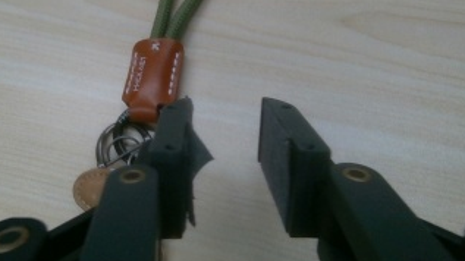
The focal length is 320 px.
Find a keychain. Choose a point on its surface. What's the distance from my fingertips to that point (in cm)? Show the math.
Where the fingertips would meet: pixel (222, 121), depth ~ 11.2 cm
Keychain: pixel (153, 75), depth ~ 14.4 cm
Ahead = object depth - fingertip depth = 14.4 - 11.2 = 3.2 cm
Right of the fingertips ~ -2.9 cm
Down from the fingertips ~ -1.9 cm
Straight-line distance = sqrt(ahead**2 + right**2 + down**2) = sqrt(3.2**2 + (-2.9)**2 + (-1.9)**2) = 4.7 cm
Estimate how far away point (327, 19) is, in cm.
15.7
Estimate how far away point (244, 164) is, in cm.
13.5
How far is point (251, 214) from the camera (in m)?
0.128
